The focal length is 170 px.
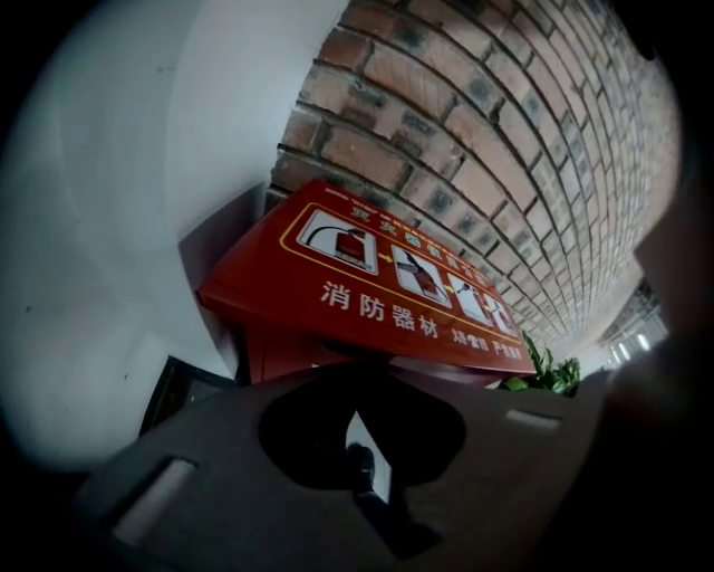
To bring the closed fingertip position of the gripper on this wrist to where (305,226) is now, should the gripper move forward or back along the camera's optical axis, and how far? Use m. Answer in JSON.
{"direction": "forward", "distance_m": 0.020}

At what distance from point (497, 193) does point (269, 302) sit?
362 mm

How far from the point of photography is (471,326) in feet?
0.472

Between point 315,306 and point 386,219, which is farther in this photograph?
point 386,219

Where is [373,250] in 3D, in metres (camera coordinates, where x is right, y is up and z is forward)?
(0.015, 0.027, 0.146)

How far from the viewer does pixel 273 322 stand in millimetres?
87

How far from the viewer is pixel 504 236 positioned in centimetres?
27.8

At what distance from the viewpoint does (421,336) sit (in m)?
0.115

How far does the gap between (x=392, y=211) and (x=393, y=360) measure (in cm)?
22.7

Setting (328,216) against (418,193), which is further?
(418,193)

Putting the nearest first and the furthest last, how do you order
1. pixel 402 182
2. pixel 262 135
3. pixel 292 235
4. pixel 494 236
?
pixel 292 235, pixel 262 135, pixel 402 182, pixel 494 236

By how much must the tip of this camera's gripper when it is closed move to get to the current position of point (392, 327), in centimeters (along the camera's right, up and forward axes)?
(1.7, 2.2, 0.1)

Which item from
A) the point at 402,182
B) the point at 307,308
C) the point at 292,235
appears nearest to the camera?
the point at 307,308

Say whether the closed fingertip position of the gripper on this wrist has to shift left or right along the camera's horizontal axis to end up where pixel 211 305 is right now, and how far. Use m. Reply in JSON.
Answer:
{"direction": "left", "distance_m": 0.075}

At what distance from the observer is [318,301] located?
4.00 inches

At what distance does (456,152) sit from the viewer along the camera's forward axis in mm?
185

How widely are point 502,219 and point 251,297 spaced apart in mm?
402

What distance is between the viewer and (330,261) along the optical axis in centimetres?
12.0

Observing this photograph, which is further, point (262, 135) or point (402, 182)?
point (402, 182)

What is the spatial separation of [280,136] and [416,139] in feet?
0.595

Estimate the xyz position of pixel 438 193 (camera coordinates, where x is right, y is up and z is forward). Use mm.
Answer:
(132, 139, 232)

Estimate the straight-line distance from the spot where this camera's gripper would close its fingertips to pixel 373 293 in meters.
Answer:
0.046

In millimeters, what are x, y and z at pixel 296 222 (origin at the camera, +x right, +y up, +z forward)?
(-48, 48, 128)

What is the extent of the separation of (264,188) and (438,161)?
257mm

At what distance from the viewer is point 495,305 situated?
20.2 centimetres

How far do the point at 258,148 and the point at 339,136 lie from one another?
10.3cm

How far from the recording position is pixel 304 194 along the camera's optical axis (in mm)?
156
